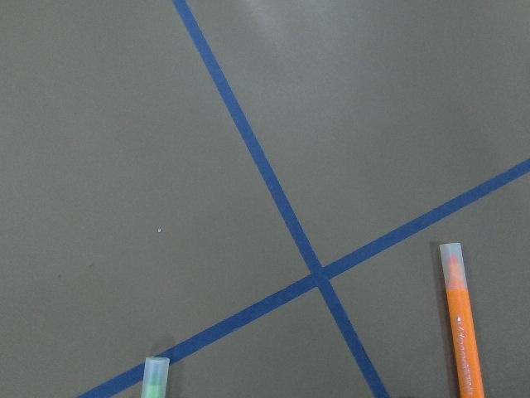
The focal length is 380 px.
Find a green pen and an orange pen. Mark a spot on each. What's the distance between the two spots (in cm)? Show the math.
Green pen: at (155, 377), depth ~ 24.9 cm
Orange pen: at (463, 332), depth ~ 28.3 cm
Difference across the image ~ 21.8 cm
Depth difference = 28.3 - 24.9 = 3.4 cm
Straight-line distance = sqrt(difference across the image**2 + depth difference**2) = sqrt(21.8**2 + 3.4**2) = 22.1 cm
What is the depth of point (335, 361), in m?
0.277
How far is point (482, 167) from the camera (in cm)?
33.0
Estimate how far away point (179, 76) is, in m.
0.310
